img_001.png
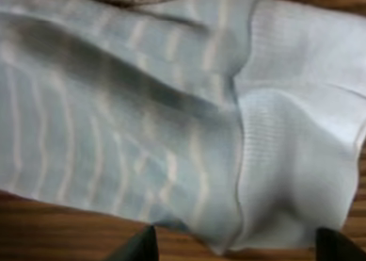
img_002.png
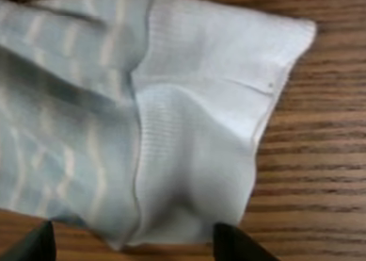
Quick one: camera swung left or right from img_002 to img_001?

left

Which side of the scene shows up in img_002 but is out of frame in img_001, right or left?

right

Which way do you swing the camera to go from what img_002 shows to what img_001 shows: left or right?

left

